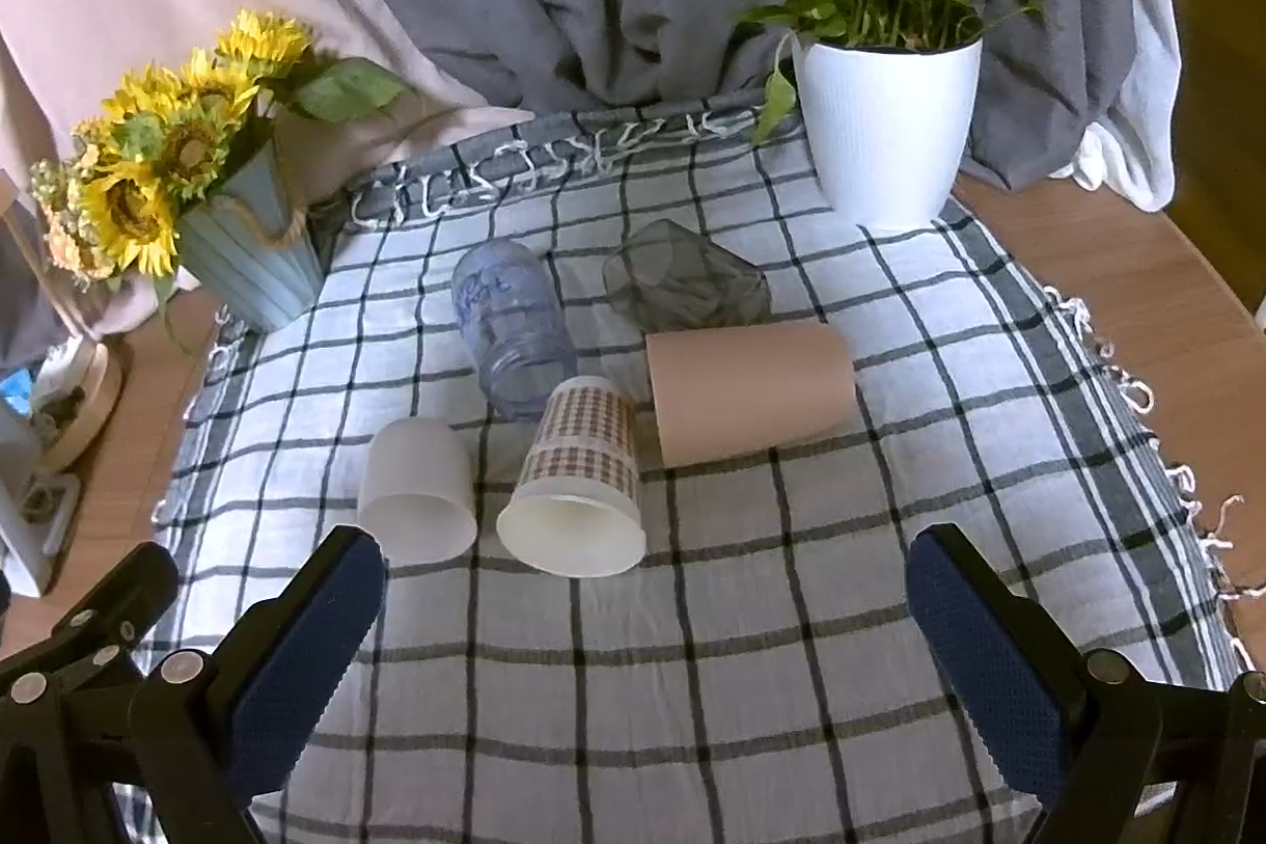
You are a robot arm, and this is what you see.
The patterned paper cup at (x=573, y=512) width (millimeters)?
60
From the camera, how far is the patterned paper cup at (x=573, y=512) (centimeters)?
30.0
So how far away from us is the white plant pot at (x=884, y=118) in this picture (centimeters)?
38.8
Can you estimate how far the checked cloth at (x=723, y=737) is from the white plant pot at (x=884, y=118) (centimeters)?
38.0
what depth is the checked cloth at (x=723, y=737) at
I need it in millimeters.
255
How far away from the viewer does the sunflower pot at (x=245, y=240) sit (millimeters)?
460
